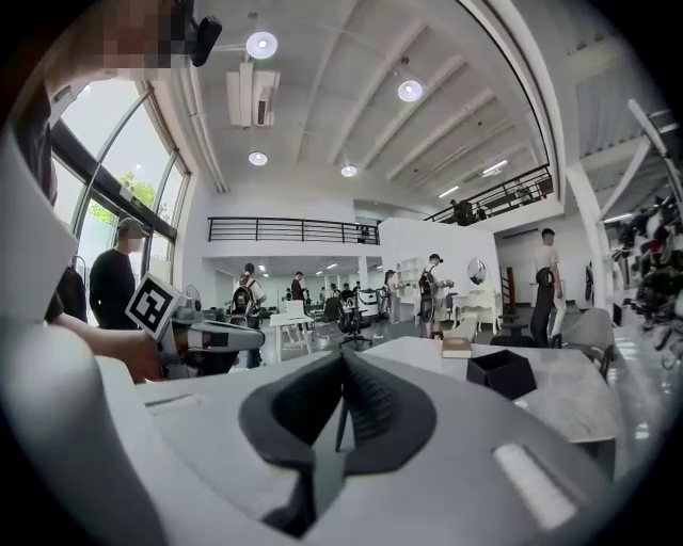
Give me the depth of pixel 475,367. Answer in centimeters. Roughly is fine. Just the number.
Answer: 44
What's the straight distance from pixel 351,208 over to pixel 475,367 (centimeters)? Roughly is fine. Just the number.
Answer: 630
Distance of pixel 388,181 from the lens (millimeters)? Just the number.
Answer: 6843
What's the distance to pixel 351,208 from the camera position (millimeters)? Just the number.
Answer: 6063
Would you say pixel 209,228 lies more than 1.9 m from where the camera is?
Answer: yes
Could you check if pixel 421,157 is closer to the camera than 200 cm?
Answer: no
